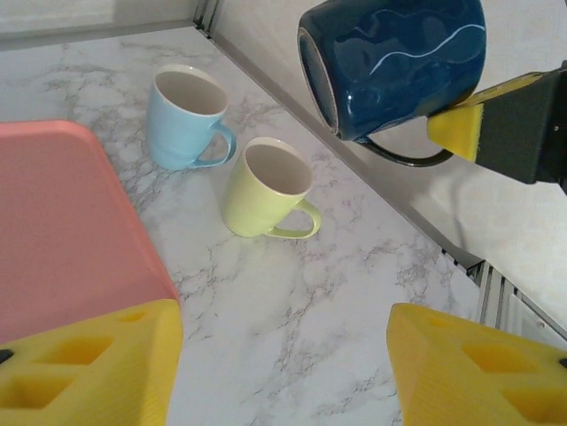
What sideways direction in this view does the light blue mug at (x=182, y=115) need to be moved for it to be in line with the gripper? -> right
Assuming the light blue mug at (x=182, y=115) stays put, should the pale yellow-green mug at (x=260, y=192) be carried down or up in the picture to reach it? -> up
